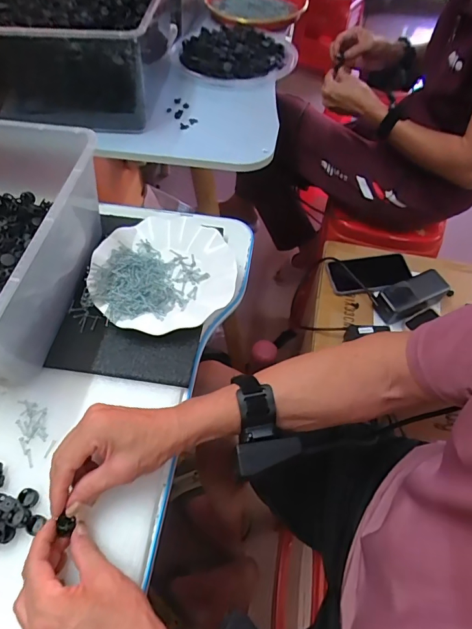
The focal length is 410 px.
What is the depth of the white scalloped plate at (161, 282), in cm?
53.2
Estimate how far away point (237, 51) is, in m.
0.77
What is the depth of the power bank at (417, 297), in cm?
76.5
